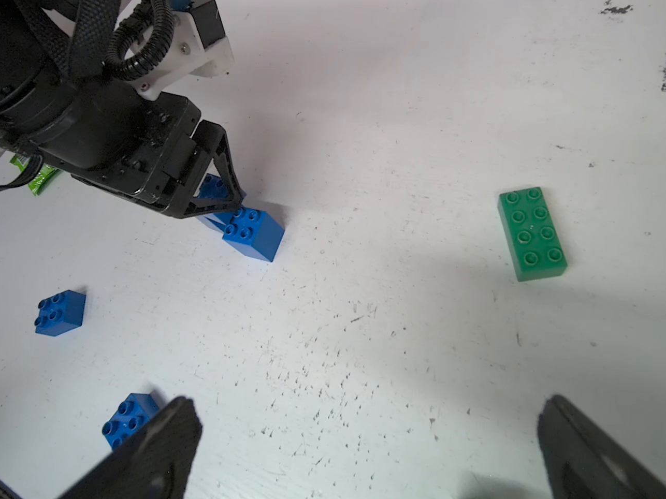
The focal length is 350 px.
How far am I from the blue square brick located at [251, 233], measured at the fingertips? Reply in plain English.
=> Approximately 23.1 centimeters.
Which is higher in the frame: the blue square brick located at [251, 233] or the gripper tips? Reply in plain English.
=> The blue square brick located at [251, 233] is higher in the frame.
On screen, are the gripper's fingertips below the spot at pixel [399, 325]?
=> Yes.
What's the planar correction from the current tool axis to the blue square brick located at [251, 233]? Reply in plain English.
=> You'd move 10.2 centimeters left and 5.9 centimeters down.
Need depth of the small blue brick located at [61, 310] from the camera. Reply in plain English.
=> It's 33.6 centimeters away.
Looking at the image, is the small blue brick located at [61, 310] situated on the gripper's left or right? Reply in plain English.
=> Left, judging by the image.
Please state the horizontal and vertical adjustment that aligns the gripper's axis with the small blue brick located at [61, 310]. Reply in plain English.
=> It's 29.8 centimeters left and 13.9 centimeters down in the gripper's frame.
